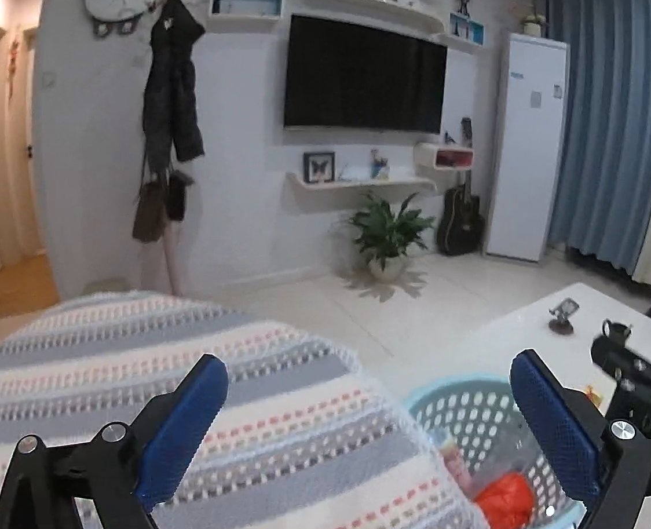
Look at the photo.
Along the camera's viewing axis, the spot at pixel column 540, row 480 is 0.375 m out.
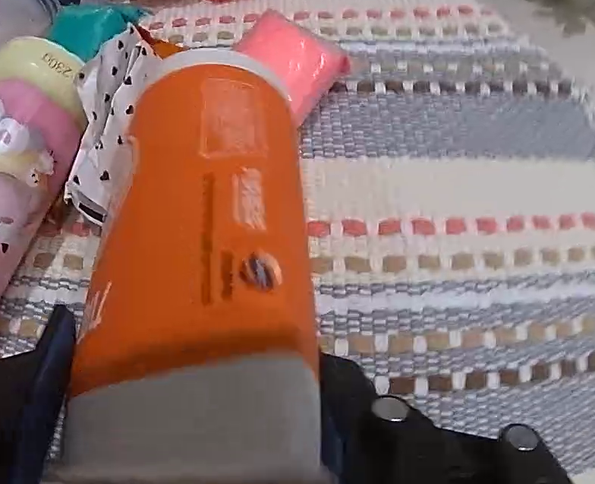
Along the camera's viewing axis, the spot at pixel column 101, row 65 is 0.139 m out.
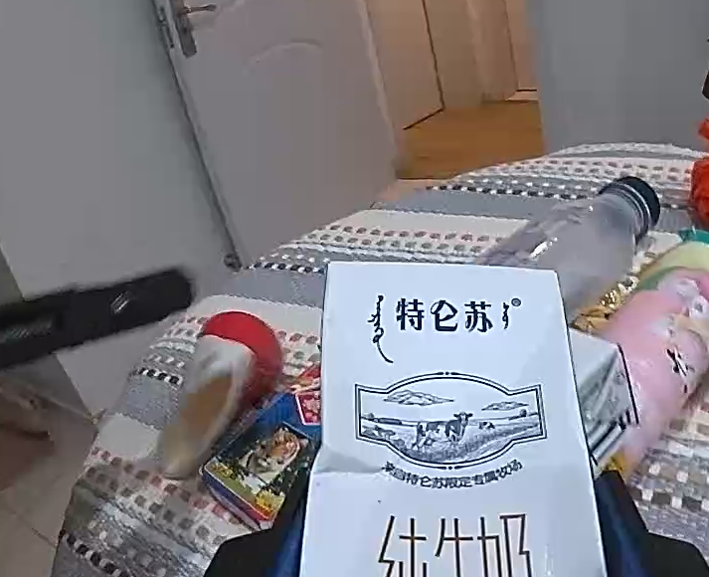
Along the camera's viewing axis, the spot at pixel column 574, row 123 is 1.820 m out.
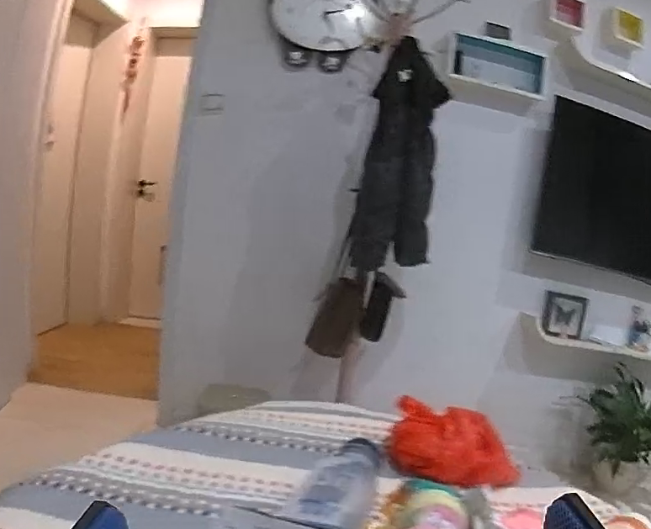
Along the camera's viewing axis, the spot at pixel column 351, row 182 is 1.873 m out.
